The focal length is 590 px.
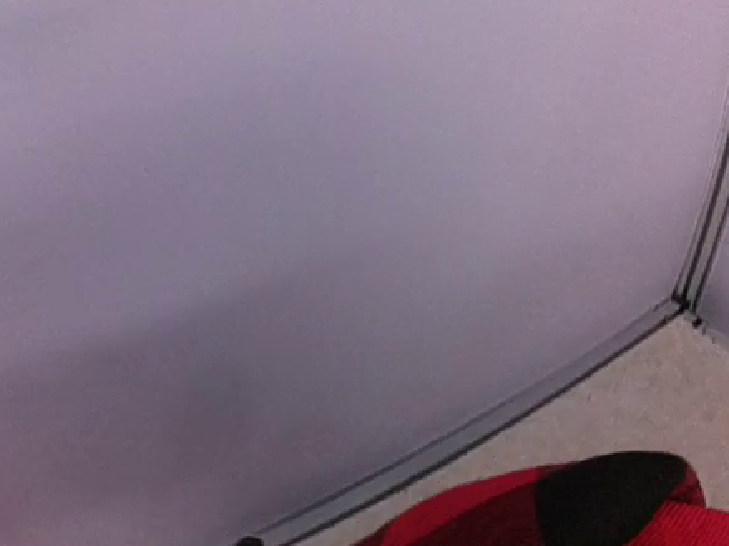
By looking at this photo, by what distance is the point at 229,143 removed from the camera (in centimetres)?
30.3

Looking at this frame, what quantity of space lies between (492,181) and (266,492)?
0.313m

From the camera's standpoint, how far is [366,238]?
38.6 centimetres

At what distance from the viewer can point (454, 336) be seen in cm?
49.0

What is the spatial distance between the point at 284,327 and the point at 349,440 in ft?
0.507

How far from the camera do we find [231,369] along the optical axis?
15.09 inches

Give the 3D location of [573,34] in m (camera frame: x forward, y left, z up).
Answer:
(0.385, -0.151, 0.175)

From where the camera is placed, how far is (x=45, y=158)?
0.830ft

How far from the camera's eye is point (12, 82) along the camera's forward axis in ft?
0.743

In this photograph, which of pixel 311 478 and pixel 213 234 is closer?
pixel 213 234

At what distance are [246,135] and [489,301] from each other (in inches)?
10.61

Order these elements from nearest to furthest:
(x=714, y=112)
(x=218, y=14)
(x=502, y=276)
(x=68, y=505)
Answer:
(x=218, y=14) < (x=68, y=505) < (x=502, y=276) < (x=714, y=112)

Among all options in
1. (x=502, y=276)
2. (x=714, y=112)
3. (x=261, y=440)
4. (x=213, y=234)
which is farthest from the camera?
(x=714, y=112)

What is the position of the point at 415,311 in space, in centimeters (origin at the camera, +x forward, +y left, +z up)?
(44.9, -3.9, -2.9)

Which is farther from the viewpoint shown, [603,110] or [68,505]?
[603,110]

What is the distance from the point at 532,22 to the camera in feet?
1.185

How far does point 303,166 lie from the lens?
1.094 feet

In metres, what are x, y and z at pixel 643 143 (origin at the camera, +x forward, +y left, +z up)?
(0.500, -0.261, 0.122)

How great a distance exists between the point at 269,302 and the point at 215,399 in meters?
0.082

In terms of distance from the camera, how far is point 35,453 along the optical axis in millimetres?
331

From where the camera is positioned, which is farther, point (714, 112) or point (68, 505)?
point (714, 112)

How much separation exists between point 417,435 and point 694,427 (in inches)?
11.74

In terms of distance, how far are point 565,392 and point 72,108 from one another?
53.8 cm
